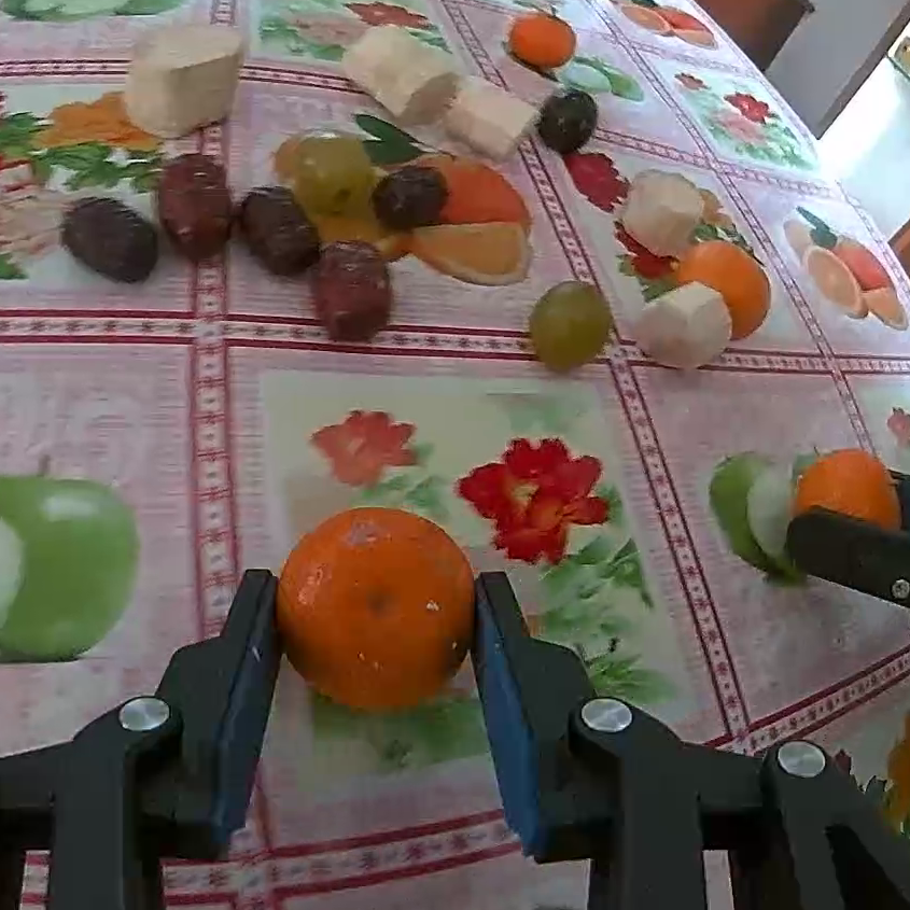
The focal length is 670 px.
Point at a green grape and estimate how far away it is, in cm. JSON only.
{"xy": [572, 318], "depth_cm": 17.1}
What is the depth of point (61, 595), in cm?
11.9
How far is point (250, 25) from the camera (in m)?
0.240
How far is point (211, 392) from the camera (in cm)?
15.1
